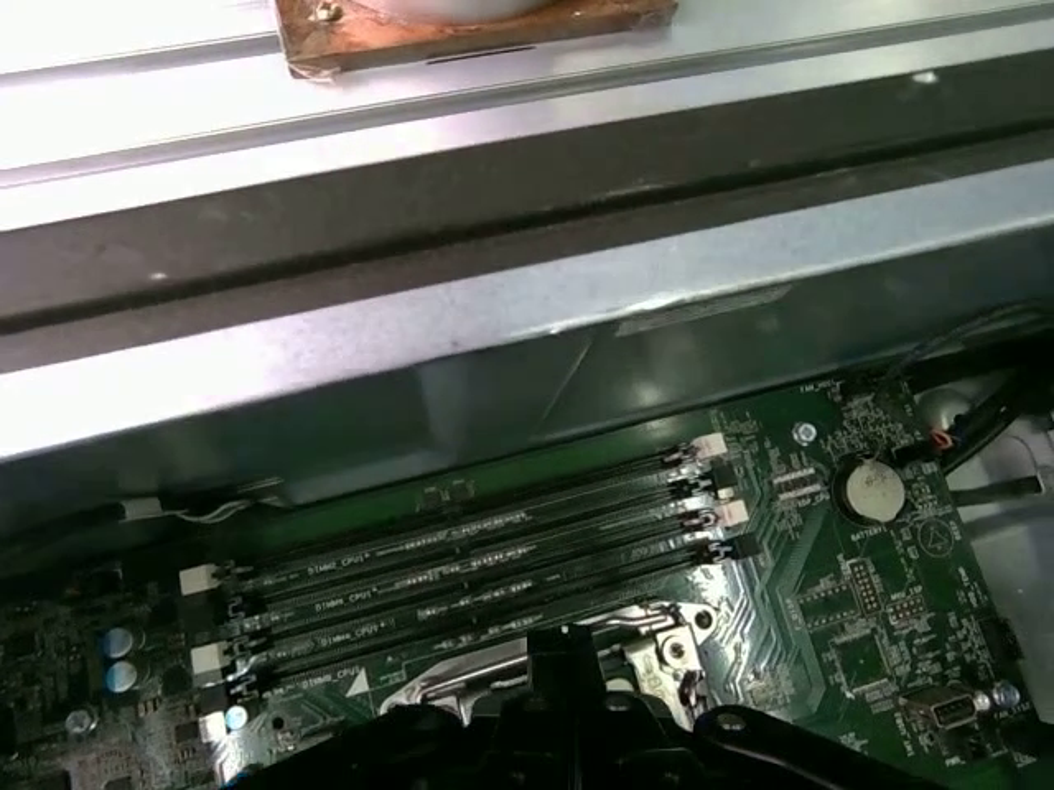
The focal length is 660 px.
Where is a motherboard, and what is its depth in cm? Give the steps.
Location: (763, 552)
Endpoints: (56, 586), (983, 583)
Size in the image = √((983 - 56)² + (586 - 583)²) = 927 px
Actual size ≈ 28.3 cm
Distance = focal length · actual size / size in the image = 660 · 28.3 / 927 = 20.1 cm
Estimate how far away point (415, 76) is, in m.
0.253
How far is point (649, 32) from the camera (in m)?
0.269
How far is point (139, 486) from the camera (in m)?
0.132
